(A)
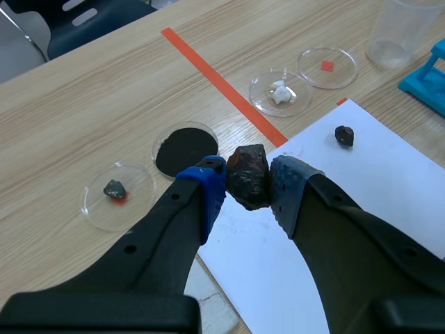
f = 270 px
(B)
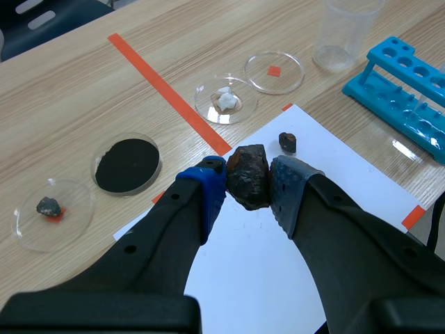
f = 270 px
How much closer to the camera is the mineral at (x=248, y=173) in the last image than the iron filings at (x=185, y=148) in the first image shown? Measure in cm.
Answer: 22.9 cm
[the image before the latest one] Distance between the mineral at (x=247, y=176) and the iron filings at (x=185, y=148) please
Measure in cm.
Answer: ~24.0 cm
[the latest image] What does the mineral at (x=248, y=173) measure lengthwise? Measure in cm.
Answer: ~3.4 cm
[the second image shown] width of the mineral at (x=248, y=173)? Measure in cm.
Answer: ~2.2 cm
